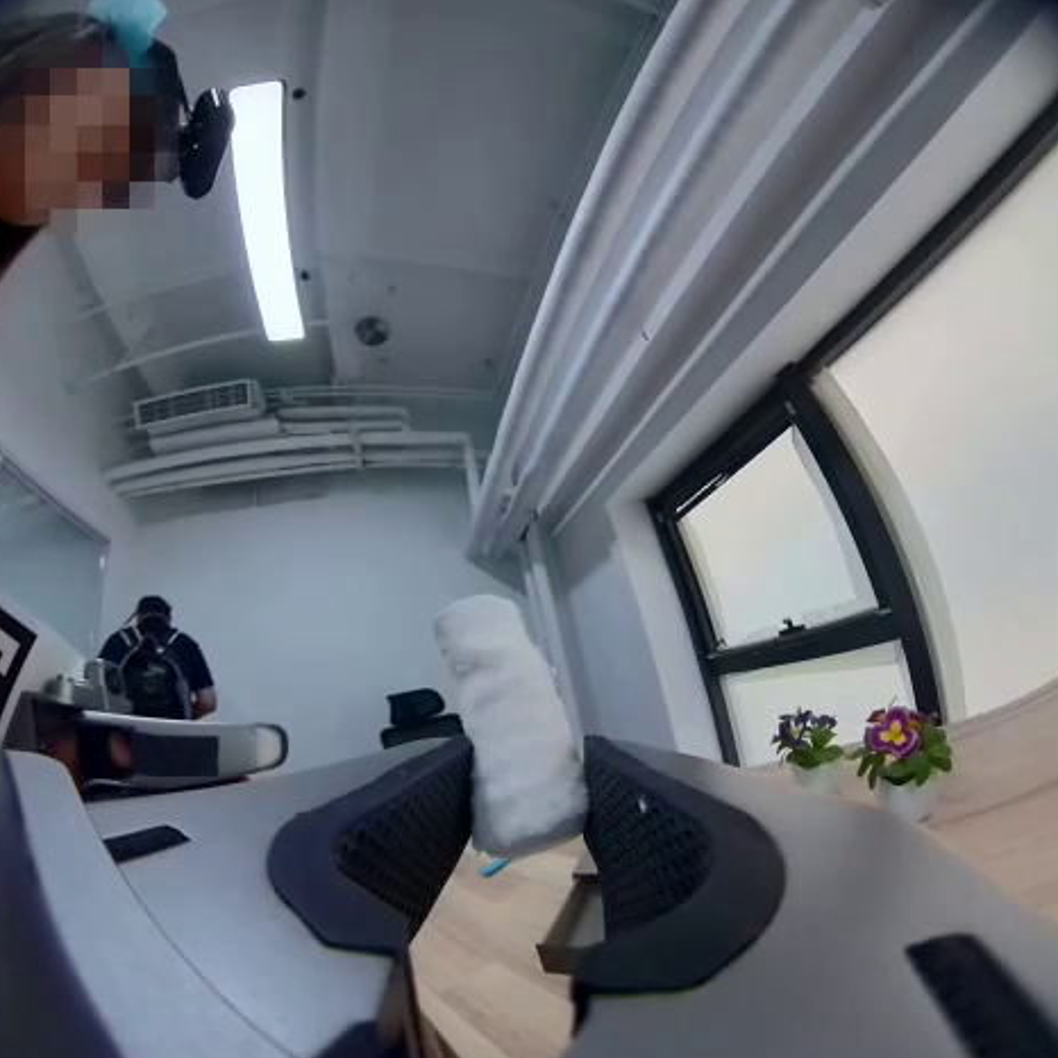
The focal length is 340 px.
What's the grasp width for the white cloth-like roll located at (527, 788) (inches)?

Close to 1.2 in.

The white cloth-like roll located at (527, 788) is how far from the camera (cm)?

Maybe 9.3 cm.

